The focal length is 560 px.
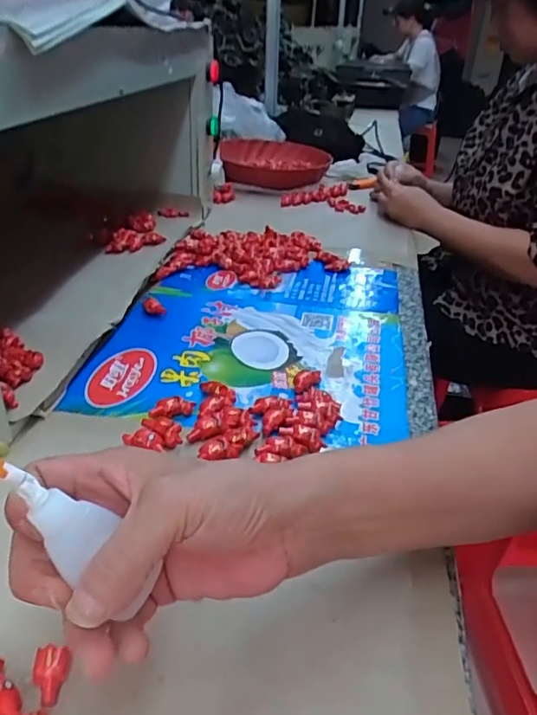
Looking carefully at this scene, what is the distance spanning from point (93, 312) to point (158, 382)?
5.08 inches

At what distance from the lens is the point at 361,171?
3.963ft

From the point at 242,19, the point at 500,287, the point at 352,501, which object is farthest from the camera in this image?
the point at 242,19

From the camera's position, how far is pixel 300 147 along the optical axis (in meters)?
1.224

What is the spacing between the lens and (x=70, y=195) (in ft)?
2.734

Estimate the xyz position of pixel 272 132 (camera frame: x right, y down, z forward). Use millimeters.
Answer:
(8, -488, 1214)

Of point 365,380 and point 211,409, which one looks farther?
point 365,380

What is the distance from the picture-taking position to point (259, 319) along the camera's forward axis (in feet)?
2.027

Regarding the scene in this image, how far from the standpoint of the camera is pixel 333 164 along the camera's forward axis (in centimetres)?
118.1

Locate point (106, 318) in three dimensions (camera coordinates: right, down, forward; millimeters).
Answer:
(-164, -39, 570)

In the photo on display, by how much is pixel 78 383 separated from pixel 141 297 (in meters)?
0.167

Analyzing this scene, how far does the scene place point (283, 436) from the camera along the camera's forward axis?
16.76 inches

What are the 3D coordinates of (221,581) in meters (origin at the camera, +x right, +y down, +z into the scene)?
(-0.022, 0.103, 0.258)

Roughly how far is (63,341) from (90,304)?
0.266 feet

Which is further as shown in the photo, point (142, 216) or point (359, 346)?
point (142, 216)

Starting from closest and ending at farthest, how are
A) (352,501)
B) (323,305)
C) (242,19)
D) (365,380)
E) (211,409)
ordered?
(352,501) < (211,409) < (365,380) < (323,305) < (242,19)

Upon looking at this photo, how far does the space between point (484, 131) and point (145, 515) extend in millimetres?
1036

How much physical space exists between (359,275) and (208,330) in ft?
0.801

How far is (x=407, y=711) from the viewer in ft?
0.932

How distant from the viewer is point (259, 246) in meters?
0.771

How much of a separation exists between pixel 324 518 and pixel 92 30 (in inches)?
16.93

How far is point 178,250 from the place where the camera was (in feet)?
2.385
